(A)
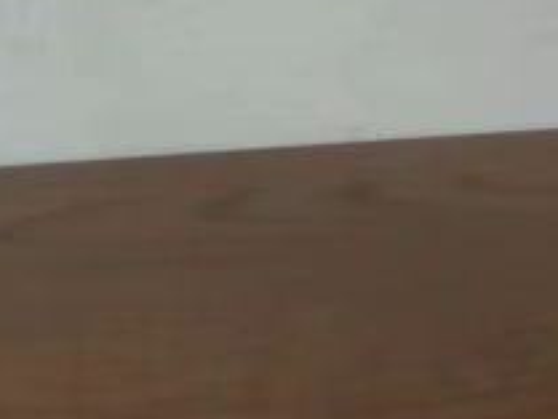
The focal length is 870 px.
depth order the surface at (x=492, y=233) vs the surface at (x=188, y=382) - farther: surface at (x=492, y=233)
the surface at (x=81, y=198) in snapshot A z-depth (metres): 0.554
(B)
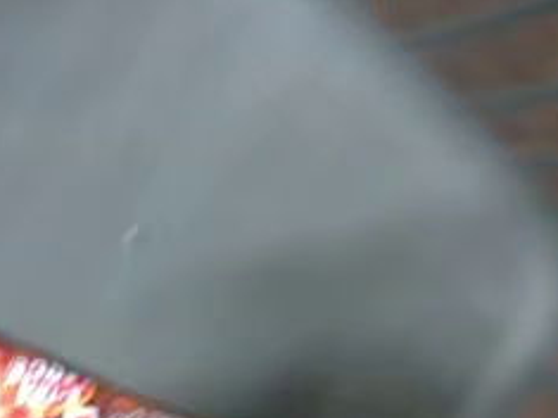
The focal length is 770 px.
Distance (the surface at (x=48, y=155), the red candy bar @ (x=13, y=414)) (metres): 0.089
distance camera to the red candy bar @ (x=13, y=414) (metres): 0.252
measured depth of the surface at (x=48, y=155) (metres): 0.259
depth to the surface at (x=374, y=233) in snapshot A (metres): 0.499
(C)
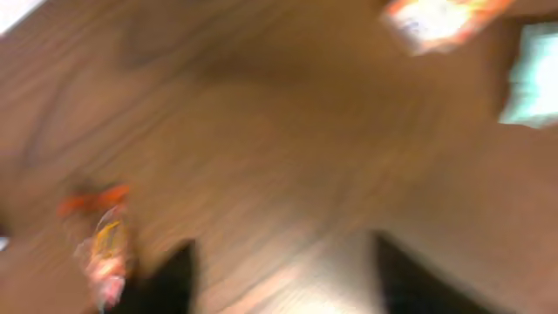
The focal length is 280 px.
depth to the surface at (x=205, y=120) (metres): 0.263
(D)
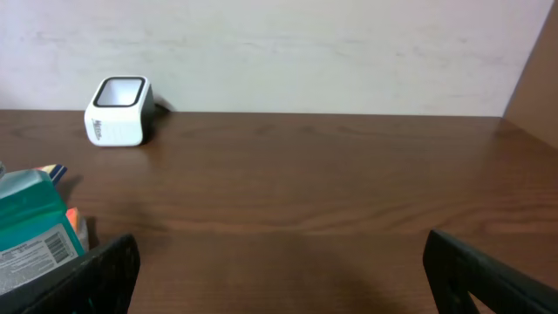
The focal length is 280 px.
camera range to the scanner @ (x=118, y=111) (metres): 0.437
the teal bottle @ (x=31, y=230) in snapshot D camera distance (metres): 0.186
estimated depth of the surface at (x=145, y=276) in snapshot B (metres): 0.275
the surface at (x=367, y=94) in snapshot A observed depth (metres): 0.601
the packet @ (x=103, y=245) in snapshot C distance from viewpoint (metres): 0.261
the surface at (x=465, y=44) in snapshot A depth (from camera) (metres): 0.591
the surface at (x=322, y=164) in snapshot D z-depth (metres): 0.438
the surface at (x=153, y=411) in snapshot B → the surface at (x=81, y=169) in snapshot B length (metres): 0.091
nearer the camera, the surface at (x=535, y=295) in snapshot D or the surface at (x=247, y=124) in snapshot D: surface at (x=535, y=295) in snapshot D
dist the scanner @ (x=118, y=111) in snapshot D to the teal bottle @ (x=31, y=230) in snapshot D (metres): 0.289
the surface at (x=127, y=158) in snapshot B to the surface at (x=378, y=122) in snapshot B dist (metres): 0.099
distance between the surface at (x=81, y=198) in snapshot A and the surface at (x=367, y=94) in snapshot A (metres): 0.205
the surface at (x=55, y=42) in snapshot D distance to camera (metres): 0.516
